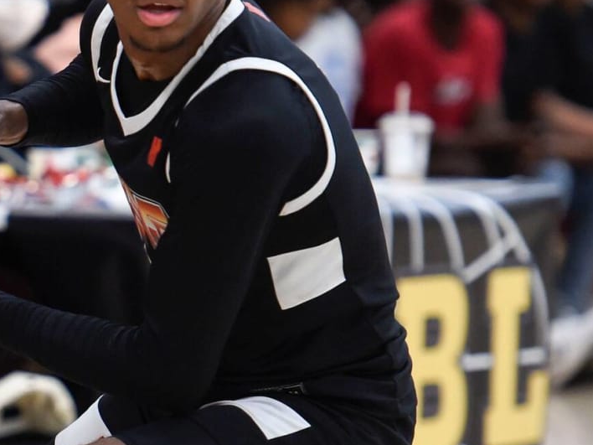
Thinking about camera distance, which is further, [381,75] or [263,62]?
[381,75]

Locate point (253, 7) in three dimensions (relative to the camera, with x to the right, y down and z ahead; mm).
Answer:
(-71, -354, 5589)

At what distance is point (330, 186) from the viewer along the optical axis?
5.22 meters

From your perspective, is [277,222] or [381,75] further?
[381,75]

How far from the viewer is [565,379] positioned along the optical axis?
1404 cm

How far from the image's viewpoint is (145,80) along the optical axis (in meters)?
5.43

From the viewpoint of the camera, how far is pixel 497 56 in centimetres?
1476

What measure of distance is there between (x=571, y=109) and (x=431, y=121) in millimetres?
1324

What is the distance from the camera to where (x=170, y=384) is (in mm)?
4977

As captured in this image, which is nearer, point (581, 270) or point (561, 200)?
point (561, 200)

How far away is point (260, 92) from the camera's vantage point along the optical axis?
5076 millimetres

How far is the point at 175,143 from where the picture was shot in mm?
5121

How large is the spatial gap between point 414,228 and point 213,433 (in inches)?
153

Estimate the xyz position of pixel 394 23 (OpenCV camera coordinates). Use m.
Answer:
(0.42, -0.84, 14.38)

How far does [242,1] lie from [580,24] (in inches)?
404

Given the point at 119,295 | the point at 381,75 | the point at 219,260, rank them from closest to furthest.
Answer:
the point at 219,260
the point at 119,295
the point at 381,75

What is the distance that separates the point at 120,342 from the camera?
5021mm

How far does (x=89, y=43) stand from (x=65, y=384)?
3.97m

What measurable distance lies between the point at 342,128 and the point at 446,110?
9.05 metres

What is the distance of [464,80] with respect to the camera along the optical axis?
14356 millimetres

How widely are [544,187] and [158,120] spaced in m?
4.61

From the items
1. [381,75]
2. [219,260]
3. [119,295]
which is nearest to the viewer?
[219,260]

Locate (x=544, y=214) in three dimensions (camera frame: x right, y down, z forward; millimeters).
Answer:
(709, -22, 9752)
